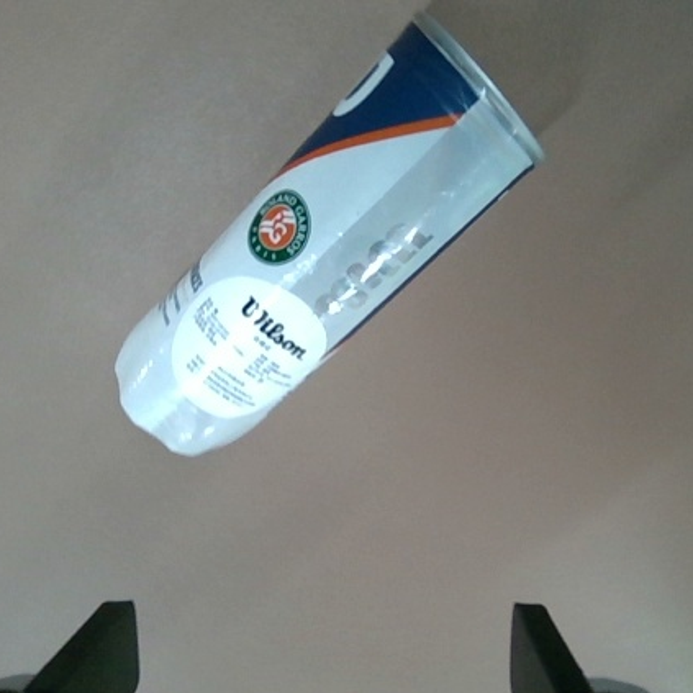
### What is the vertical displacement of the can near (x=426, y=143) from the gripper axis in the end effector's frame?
148 millimeters up

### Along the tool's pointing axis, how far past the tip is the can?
77 millimeters

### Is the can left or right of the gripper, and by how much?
33 millimeters right

